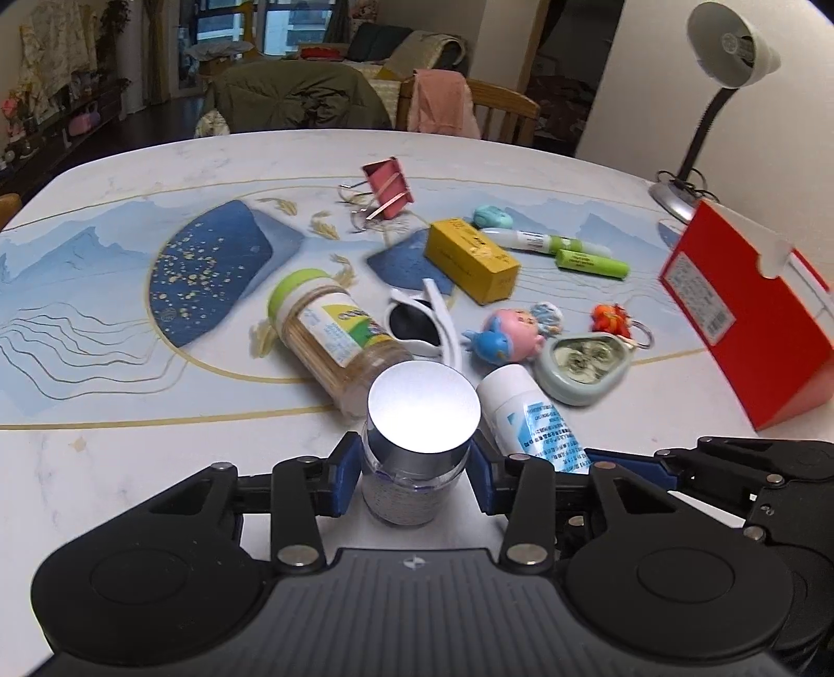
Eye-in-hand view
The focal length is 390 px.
Moving straight at a fixed speed, which of the toothpick jar located at (323, 333) or the pink binder clip located at (388, 188) would take the camera more seconds to touch?

the pink binder clip

Suppose this photo were printed on window glass so it reads correctly from indoors. Seen from indoors, is the flat silver cap located at (424, 406) to the right or left of the grey-green dispenser located at (583, 370)?

left

Which way should the gripper drift, left or right, to bump into the red box located at (745, 312)?

right

For a person standing opposite the camera and facing it, which side of the grey-green dispenser located at (583, 370) is the toothpick jar located at (323, 333) on from their point of view, right or left?

right

If this photo were printed on clear film and viewed from the front, would the tube located at (527, 411) be on the right or left of the pink binder clip located at (388, 188)?

right

If this photo were printed on clear film and viewed from the front, would the toothpick jar located at (323, 333) be on the left or right of the tube located at (527, 411)?

left

